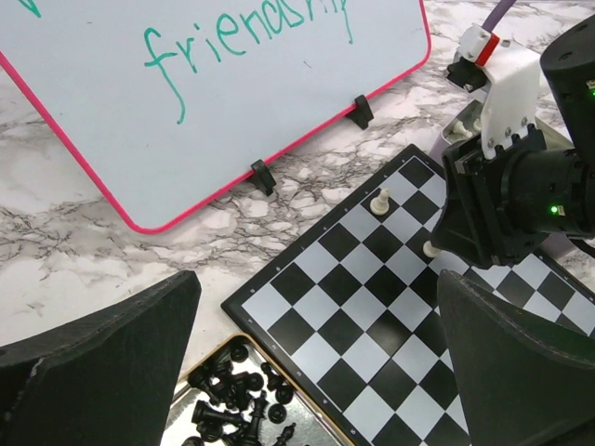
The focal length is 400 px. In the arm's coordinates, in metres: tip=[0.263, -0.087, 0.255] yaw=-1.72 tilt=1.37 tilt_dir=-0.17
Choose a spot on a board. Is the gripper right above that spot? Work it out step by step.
Board: pixel (178, 88)
Going straight down, the gripper lands at: (296, 374)
Offset right in the picture ~ -0.117 m
Offset up in the picture ~ 0.226 m
Picture right, in the arm's axes = (cos(yaw), sin(yaw)) = (cos(-1.72), sin(-1.72)) = (-0.149, -0.989)
Picture up, in the arm's axes = (-sin(yaw), cos(yaw)) = (0.989, -0.149)
Move = offset right * picture right + offset up * picture up = -0.117 * (-0.149, -0.989) + 0.226 * (0.989, -0.149) = (0.241, 0.082) m
Target = tip + move = (0.263, -0.087) + (0.241, 0.082) = (0.504, -0.005) m
Length of the move = sqrt(0.241**2 + 0.082**2) = 0.255 m
Lined up (within 0.02 m)? 0.255 >= 0.02, so no
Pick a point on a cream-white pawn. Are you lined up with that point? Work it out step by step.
Cream-white pawn: pixel (380, 204)
Going straight down, the gripper lands at: (296, 374)
Offset right in the picture ~ 0.080 m
Offset up in the picture ~ 0.166 m
Picture right, in the arm's axes = (cos(yaw), sin(yaw)) = (cos(-1.72), sin(-1.72)) = (-0.149, -0.989)
Picture up, in the arm's axes = (-sin(yaw), cos(yaw)) = (0.989, -0.149)
Move = offset right * picture right + offset up * picture up = 0.080 * (-0.149, -0.989) + 0.166 * (0.989, -0.149) = (0.152, -0.104) m
Target = tip + move = (0.263, -0.087) + (0.152, -0.104) = (0.415, -0.191) m
Length of the move = sqrt(0.152**2 + (-0.104)**2) = 0.184 m
Lined up (within 0.02 m)? 0.184 >= 0.02, so no
